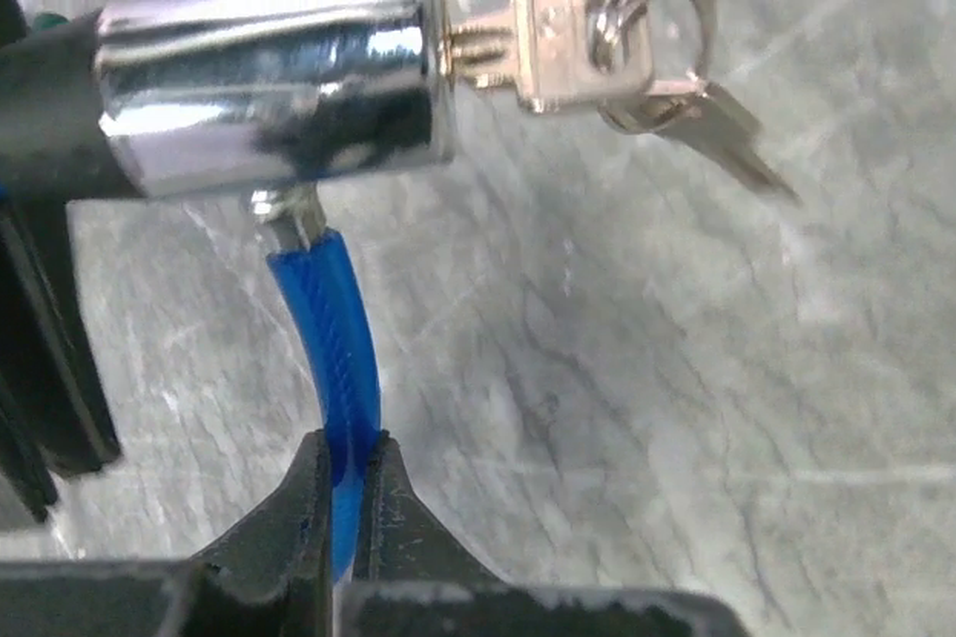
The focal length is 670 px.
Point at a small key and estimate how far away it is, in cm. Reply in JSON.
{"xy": [697, 126], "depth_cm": 15.6}
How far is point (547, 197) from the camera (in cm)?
18.0
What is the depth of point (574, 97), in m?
0.078
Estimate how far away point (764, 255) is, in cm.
14.6
